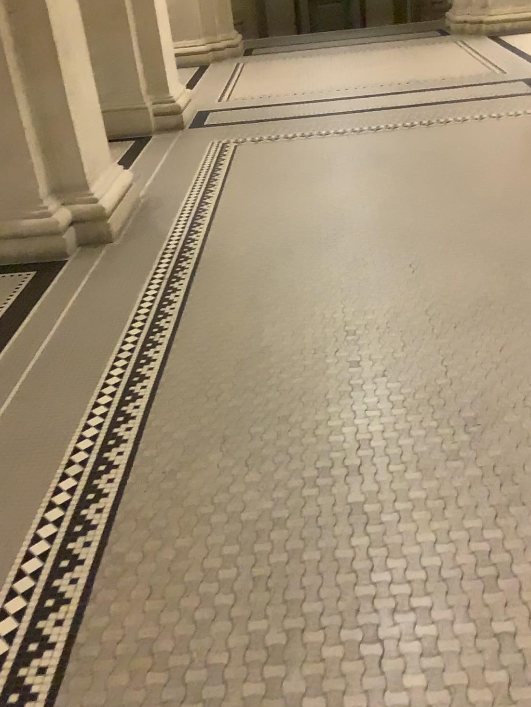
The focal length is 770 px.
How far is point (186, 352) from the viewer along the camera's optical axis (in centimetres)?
281

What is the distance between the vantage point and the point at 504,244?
3.40 metres

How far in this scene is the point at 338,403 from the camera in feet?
7.88

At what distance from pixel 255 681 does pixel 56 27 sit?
10.8 ft

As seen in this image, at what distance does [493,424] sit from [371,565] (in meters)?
0.66

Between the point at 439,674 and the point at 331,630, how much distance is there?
0.79ft

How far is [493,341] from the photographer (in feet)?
8.61

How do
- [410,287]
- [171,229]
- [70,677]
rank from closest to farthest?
[70,677]
[410,287]
[171,229]

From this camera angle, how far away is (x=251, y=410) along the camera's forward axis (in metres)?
2.43

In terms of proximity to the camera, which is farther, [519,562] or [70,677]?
[519,562]

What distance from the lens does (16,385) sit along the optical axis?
2745 millimetres

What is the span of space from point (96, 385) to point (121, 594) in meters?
1.02

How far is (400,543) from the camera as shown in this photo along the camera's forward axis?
184 cm

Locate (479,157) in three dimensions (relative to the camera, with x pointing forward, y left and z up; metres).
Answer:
(4.59, -1.30, 1.20)

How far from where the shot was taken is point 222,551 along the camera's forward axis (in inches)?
74.4

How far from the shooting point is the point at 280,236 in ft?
12.3

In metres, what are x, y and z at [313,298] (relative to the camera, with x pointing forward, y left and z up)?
(3.10, -0.19, 0.22)

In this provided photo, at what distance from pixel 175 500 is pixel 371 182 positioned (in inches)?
113

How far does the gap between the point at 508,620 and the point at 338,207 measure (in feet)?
9.24

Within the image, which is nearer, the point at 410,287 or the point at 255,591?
the point at 255,591

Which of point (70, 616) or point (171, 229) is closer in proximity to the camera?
point (70, 616)

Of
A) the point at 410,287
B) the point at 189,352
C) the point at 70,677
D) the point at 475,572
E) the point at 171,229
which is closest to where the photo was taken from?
the point at 70,677

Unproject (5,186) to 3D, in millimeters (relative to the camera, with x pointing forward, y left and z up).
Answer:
(3785, 1275, 822)
